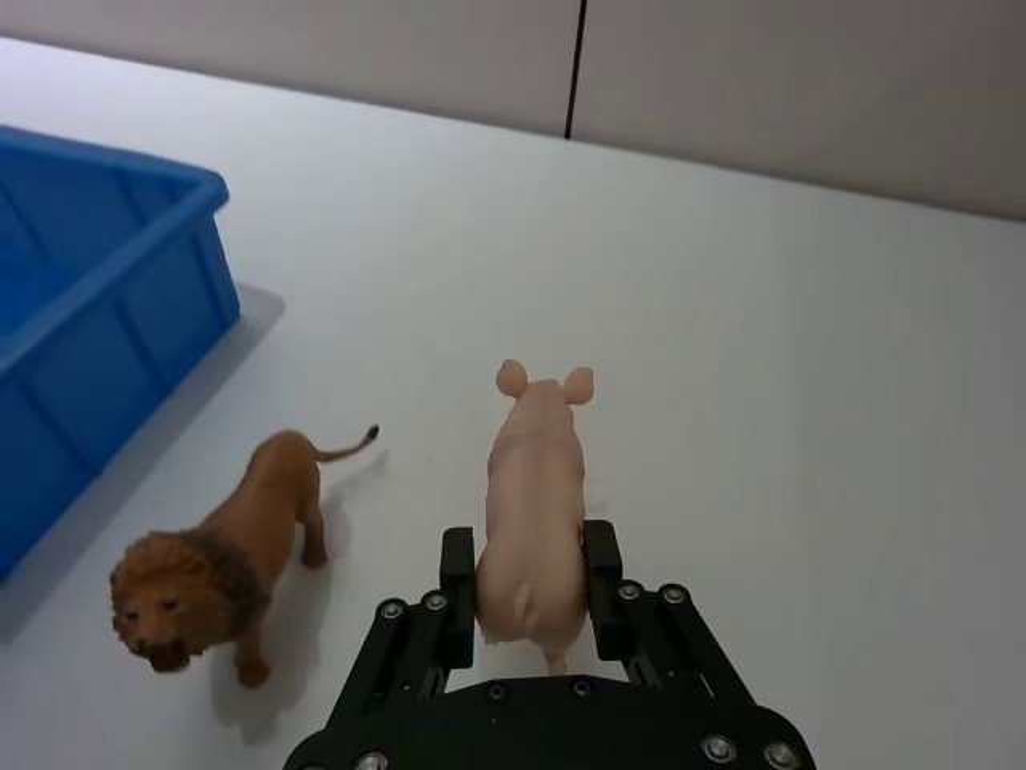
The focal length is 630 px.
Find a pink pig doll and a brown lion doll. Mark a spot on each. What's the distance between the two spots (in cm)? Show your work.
Pink pig doll: at (533, 499), depth ≈ 16.9 cm
Brown lion doll: at (226, 554), depth ≈ 16.1 cm
Gap across the image ≈ 8.0 cm
Depth gap = 16.9 − 16.1 = 0.8 cm
Total distance = √(gap across the image² + depth gap²) = √(8.0² + 0.8²) = 8.0 cm
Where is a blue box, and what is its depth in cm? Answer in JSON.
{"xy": [80, 321], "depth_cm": 21.5}
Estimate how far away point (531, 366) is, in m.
0.306
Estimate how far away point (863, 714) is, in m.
0.203
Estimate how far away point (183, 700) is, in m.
0.194
